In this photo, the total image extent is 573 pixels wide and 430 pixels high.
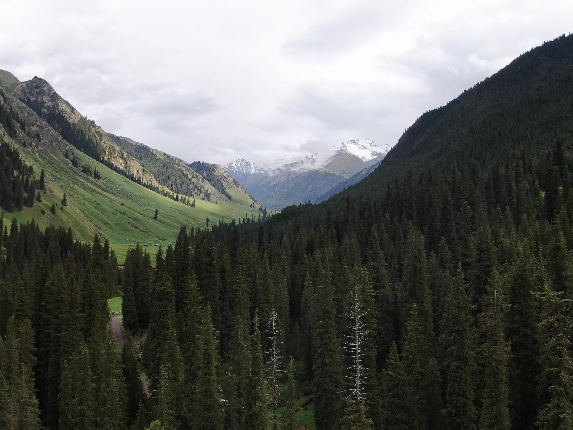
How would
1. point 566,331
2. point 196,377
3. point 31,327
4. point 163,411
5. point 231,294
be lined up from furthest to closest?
point 231,294 → point 31,327 → point 196,377 → point 163,411 → point 566,331

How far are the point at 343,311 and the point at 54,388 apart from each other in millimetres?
40326

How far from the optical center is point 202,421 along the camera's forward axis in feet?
148

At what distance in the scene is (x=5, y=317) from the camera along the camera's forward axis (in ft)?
230

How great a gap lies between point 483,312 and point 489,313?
3.74 meters

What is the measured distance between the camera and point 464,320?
40.7 meters

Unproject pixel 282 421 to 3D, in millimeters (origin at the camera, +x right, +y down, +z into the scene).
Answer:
(-667, 26003, 55924)

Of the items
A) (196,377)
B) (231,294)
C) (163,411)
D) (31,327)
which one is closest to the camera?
(163,411)

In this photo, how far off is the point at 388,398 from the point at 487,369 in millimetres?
10989

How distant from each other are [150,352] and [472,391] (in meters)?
39.9

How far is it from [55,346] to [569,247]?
80.3 m

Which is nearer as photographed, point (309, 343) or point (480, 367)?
point (480, 367)

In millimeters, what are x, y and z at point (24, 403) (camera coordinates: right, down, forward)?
(-28107, 20289, 45291)

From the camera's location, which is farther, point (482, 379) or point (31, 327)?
point (31, 327)

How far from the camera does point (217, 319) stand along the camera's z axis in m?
74.8

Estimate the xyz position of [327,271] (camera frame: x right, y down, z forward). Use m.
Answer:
(6.88, 9.66, 76.44)

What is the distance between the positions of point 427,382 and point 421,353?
431 cm

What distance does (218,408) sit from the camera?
45.8m

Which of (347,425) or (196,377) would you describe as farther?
(196,377)

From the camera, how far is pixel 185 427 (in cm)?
4774

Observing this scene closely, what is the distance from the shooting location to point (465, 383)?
1527 inches

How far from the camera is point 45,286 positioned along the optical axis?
68.5m

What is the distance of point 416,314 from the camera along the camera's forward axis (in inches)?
1933
